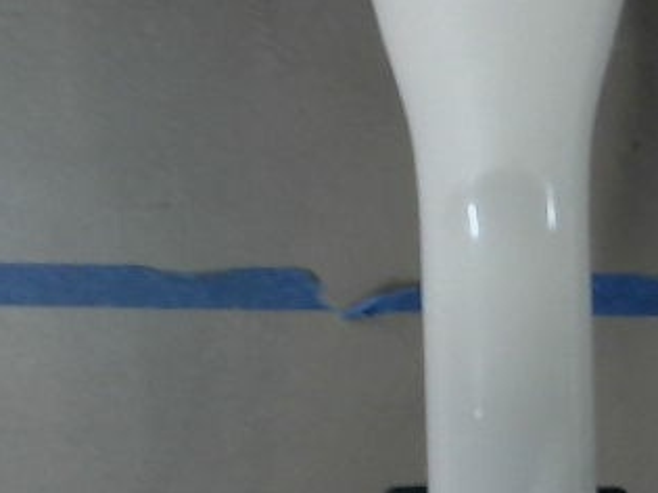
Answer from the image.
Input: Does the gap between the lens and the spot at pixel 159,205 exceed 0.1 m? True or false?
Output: true
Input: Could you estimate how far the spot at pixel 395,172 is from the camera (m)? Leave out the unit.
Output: 0.201
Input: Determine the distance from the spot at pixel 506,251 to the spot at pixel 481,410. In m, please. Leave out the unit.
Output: 0.020
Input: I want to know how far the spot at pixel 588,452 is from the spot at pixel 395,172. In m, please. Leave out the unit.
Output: 0.091
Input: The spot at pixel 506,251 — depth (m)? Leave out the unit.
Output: 0.117
